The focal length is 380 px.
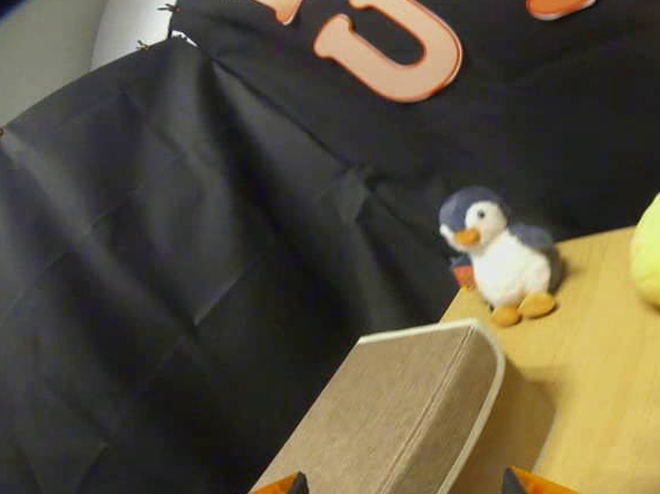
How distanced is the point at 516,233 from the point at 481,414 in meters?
0.336

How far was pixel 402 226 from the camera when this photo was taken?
1.049 m

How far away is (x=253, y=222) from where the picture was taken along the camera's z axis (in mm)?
988

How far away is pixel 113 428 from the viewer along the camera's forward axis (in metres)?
0.647

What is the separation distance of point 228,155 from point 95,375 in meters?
0.728

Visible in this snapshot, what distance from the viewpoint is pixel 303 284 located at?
98.0 centimetres

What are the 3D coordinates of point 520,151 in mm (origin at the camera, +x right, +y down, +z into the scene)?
(357, -234, 664)

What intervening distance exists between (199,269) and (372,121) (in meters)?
0.590

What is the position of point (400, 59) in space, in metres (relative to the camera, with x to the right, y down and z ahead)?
(0.117, -0.454, 0.690)

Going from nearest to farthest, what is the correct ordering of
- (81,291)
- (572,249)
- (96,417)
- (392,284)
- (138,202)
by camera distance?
(572,249) → (96,417) → (81,291) → (138,202) → (392,284)

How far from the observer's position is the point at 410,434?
240mm

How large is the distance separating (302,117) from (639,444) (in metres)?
1.158

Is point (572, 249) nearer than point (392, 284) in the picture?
Yes

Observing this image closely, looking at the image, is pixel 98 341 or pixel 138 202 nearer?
pixel 98 341

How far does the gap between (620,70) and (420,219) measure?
706mm

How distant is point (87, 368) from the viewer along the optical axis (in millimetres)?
687

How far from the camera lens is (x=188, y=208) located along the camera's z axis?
95.3 cm

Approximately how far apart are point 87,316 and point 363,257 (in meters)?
0.737

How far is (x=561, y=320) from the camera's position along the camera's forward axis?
445 millimetres

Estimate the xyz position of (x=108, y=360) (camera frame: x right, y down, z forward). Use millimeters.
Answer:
(-513, 251, 715)

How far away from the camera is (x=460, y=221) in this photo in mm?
512

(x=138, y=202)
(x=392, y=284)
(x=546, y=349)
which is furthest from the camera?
(x=392, y=284)
